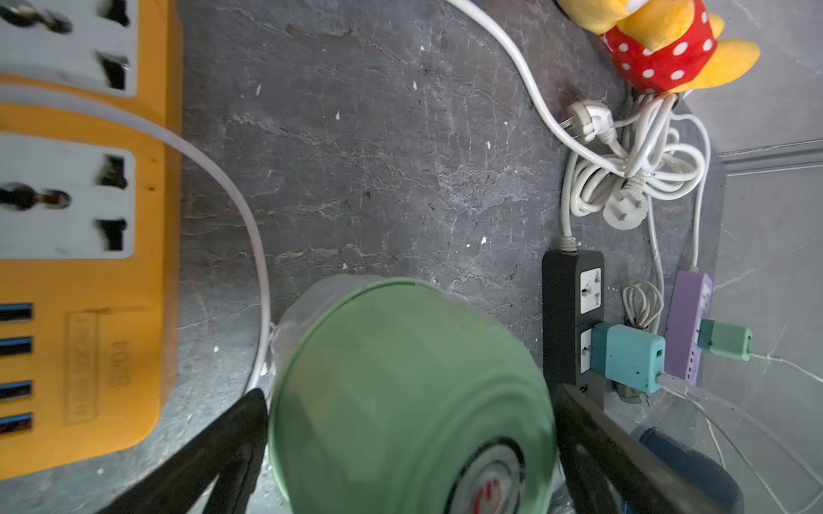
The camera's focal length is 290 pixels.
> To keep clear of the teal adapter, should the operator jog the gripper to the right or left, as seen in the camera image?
left
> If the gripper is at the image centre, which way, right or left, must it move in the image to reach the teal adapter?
right
